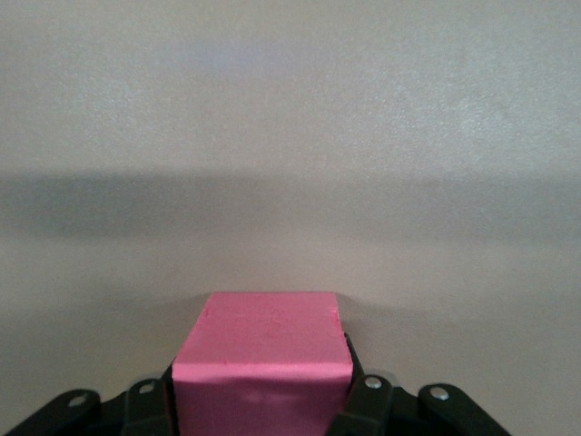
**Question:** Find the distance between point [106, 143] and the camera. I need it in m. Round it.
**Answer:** 0.16 m

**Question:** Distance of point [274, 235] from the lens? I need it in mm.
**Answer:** 166 mm

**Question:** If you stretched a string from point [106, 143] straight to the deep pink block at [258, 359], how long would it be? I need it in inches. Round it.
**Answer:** 5 in

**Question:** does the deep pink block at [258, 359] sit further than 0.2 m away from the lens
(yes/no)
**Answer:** no

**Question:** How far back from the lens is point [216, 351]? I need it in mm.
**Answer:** 118 mm

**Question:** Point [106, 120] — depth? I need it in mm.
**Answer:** 159 mm

